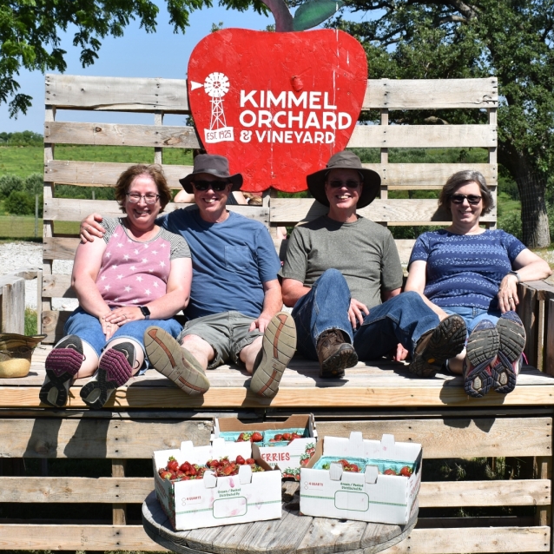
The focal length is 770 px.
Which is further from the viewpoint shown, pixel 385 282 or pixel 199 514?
pixel 385 282

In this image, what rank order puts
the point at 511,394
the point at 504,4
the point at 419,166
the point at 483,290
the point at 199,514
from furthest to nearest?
1. the point at 504,4
2. the point at 419,166
3. the point at 483,290
4. the point at 511,394
5. the point at 199,514

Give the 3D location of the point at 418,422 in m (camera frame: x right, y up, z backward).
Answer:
(0.64, -0.66, -3.50)

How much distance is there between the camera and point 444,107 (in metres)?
5.00

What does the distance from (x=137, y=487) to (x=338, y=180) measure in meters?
2.02

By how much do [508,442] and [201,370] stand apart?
56.5 inches

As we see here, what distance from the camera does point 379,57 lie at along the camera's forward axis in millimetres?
19096

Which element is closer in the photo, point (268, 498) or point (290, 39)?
point (268, 498)

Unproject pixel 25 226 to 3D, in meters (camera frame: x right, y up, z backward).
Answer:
(-8.33, 1.68, -25.77)

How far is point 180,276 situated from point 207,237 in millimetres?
323

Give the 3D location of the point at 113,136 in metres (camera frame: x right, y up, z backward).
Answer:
(-1.06, 0.91, -5.02)

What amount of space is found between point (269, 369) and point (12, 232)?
22.5 meters

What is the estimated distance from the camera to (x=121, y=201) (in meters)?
4.41

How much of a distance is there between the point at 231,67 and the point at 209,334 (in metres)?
2.03

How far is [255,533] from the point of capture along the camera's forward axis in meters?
2.30

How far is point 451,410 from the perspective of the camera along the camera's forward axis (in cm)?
352

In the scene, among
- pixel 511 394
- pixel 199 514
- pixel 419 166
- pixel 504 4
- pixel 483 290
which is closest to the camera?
pixel 199 514

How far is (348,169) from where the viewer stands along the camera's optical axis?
4399mm

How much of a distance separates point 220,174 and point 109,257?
2.44 feet

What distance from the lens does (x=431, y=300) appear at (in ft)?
13.9

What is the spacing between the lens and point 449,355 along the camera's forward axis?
3414 mm

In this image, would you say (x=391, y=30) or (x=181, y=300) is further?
(x=391, y=30)

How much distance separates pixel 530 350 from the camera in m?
4.18
